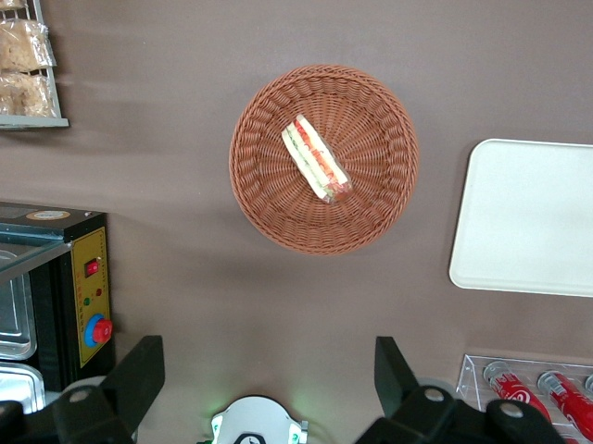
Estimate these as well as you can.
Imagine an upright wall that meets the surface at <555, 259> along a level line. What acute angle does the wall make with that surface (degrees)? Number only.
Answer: 90
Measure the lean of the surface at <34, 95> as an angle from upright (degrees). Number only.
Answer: 84
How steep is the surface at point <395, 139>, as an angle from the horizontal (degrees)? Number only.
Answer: 59
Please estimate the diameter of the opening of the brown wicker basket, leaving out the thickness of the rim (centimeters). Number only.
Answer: 27
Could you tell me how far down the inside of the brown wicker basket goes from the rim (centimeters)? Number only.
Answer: 5
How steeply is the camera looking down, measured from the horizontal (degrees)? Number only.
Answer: 75
